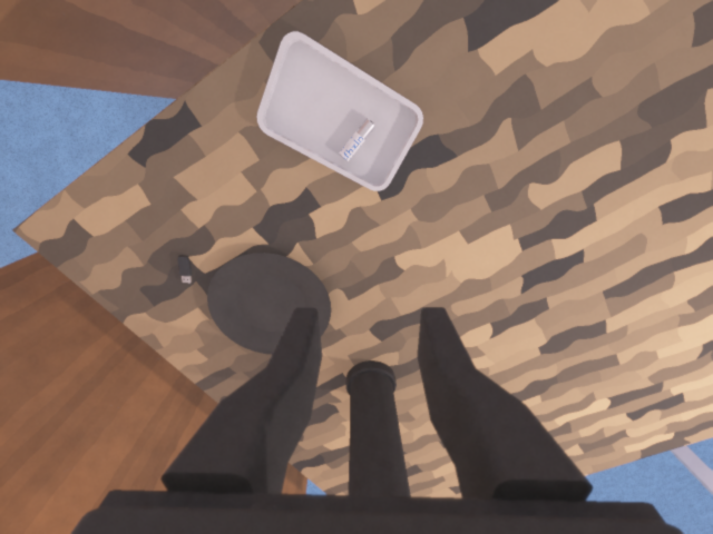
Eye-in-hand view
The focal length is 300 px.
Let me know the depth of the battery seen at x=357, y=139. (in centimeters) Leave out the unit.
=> 34.3
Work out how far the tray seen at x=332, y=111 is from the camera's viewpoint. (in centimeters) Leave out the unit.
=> 34.3
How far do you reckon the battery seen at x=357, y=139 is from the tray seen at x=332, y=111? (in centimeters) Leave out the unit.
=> 4.3
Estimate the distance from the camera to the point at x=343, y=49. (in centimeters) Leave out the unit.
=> 31.9
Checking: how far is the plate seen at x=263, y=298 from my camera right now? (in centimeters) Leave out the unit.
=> 45.4
